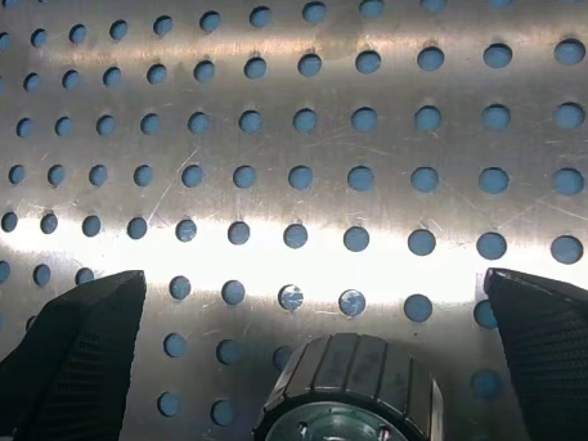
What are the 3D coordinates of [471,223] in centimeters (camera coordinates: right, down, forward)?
(4.5, 0.1, 13.4)

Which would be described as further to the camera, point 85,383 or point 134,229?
point 134,229

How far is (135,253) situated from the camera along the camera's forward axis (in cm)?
15.3

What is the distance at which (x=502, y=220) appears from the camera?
0.13 m

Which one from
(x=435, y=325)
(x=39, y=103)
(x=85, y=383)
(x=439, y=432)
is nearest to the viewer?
(x=85, y=383)

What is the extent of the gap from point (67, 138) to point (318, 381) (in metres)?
0.12

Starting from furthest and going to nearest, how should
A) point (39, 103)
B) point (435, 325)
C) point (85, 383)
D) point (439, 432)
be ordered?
point (39, 103), point (435, 325), point (439, 432), point (85, 383)

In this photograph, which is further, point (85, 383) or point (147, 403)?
point (147, 403)

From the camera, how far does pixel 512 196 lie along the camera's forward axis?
133mm

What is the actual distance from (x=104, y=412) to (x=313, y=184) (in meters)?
0.09

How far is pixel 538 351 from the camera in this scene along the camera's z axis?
3.50 inches

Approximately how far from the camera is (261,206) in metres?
0.15

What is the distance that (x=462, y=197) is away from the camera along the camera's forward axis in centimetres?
13.6

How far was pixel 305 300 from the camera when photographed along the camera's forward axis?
0.460 ft

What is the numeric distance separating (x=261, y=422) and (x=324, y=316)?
0.138 ft

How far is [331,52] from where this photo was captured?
0.15 meters

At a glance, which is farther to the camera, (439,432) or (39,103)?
(39,103)

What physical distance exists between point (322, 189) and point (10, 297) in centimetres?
10.8

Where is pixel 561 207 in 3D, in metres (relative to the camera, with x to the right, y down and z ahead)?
(0.066, -0.003, 0.131)

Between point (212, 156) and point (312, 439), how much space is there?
3.44 inches

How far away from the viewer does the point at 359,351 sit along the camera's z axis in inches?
4.34

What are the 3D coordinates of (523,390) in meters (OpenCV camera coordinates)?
(0.041, 0.031, 0.094)
